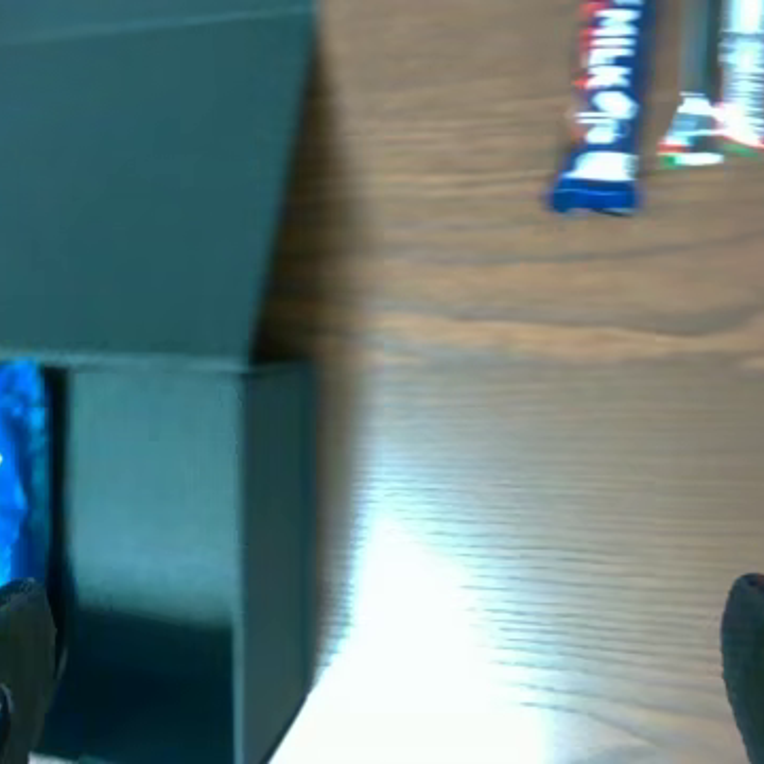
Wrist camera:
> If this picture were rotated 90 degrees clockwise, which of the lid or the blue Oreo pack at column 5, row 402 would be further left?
the blue Oreo pack
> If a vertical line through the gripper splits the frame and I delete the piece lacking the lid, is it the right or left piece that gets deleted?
right
